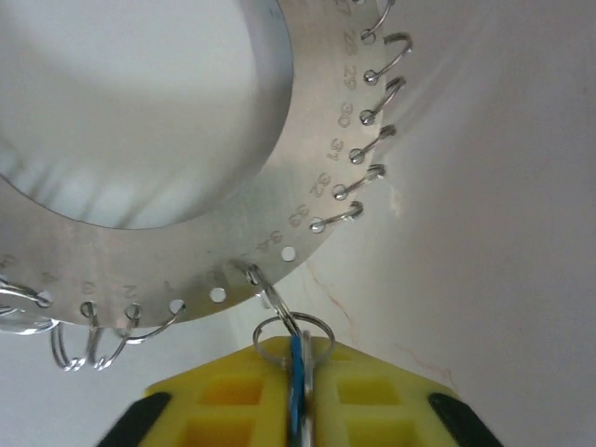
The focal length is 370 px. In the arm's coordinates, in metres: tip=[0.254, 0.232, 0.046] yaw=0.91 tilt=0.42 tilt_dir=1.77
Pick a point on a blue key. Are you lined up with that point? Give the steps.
Blue key: pixel (297, 377)
Spot straight below the gripper: (275, 309)
Gap right in the image ≈ -0.008 m, after correcting for the viewing angle (in raw pixels, the point is right of the landing spot)
Gap up in the image ≈ 0.008 m, after correcting for the viewing angle (in raw pixels, the point is below the landing spot)
Image right, in the arm's axes = (cos(yaw), sin(yaw)) = (cos(0.91), sin(0.91)) = (0.614, 0.790)
Image up, in the arm's axes = (-sin(yaw), cos(yaw)) = (-0.790, 0.614)
Move = gap right · image right + gap up · image up = -0.008 · (0.614, 0.790) + 0.008 · (-0.790, 0.614) = (-0.011, -0.001) m
New position = tip + move = (0.254, 0.232) + (-0.011, -0.001) = (0.243, 0.231) m
Length of the move = √((-0.011)² + (-0.001)²) = 0.011 m
Lined up (within 0.02 m)? 0.011 < 0.02, so yes
